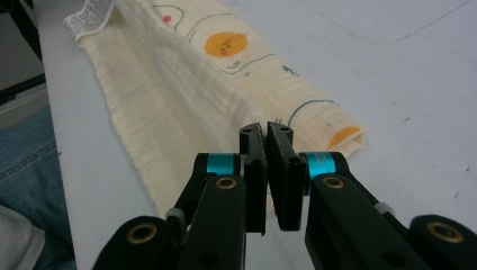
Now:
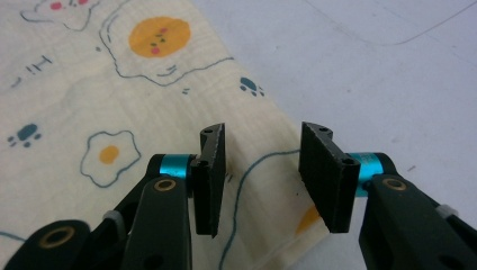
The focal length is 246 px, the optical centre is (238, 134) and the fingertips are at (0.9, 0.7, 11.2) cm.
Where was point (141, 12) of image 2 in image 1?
[212, 29]
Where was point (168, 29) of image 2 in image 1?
[231, 40]
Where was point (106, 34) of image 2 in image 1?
[188, 44]
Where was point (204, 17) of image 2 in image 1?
[255, 31]
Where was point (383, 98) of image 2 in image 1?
[384, 77]
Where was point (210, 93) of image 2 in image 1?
[264, 73]
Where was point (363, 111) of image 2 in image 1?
[370, 86]
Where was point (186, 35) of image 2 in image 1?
[244, 42]
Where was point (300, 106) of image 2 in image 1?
[325, 85]
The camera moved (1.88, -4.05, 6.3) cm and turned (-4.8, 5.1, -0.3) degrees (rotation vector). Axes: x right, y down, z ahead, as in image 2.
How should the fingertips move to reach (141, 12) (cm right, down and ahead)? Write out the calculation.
Same point in image 1: (212, 29)
Lens distortion: small
With the camera's turn undone = (212, 29) rotated by (4.8, -5.1, 0.3) degrees = (189, 2)
Shift in x = 189 - 141 = 48 px
Pixels from centre = 189 - 238 = -49 px
Depth = (focal length * move right - pixels from centre * move ahead) / shift = (246 * 1.88 - (-49) * 6.3) / 48 = (462.48 - (-308.7)) / 48 = 771.18 / 48 = 16.1 cm
Right of the camera = (x - centre x) * depth / focal length = (141 - 238) * 16.1 / 246 = -6.3 cm
Down from the camera = (y - centre y) * depth / focal length = (12 - 134) * 16.1 / 246 = -8.0 cm
From the fingertips = (right, down, depth) - fingertips = (-6.3, -8.0, 16.1) - (0.9, 0.7, 11.2) = (-7.2, -8.7, 4.9) cm
Would closing now pinch that exact spot? no
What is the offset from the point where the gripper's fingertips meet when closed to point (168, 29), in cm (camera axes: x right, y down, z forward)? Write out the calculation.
Same point in image 1: (231, 40)
Lens distortion: small
With the camera's turn undone = (231, 40) rotated by (4.8, -5.1, 0.3) degrees = (209, 15)
Shift in x = 209 - 168 = 41 px
Pixels from centre = 209 - 238 = -29 px
Depth = (focal length * move right - pixels from centre * move ahead) / shift = (246 * 1.88 - (-29) * 6.3) / 41 = (462.48 - (-182.7)) / 41 = 645.18 / 41 = 15.7 cm
Right of the camera = (x - centre x) * depth / focal length = (168 - 238) * 15.7 / 246 = -4.5 cm
Down from the camera = (y - centre y) * depth / focal length = (29 - 134) * 15.7 / 246 = -6.7 cm
From the fingertips = (right, down, depth) - fingertips = (-4.5, -6.7, 15.7) - (0.9, 0.7, 11.2) = (-5.4, -7.4, 4.5) cm
Would closing now pinch that exact spot? no
